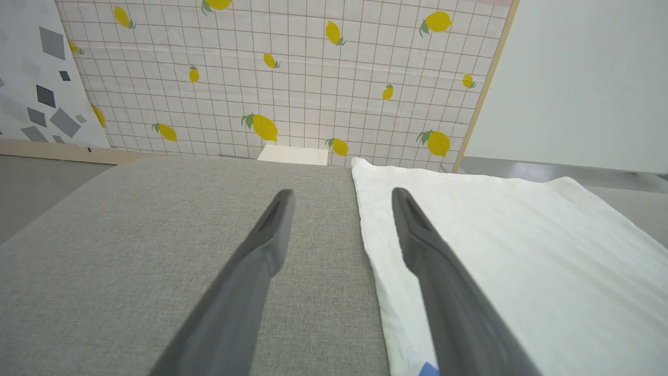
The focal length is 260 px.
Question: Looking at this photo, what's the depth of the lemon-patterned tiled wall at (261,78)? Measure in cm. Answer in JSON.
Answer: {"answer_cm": 78.5}

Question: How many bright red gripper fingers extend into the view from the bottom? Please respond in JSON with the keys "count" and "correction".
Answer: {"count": 2, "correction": "The gripper fingers are dark grey, not bright red."}

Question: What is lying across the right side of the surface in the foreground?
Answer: A white cloth

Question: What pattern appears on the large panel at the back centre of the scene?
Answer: The panel shows yellow lemons with green leaves over a grid of square tiles.

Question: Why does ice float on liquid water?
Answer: Ice floats because it is less dense than liquid water.

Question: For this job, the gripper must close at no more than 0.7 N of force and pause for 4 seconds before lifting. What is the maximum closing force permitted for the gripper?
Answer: 0.7 N

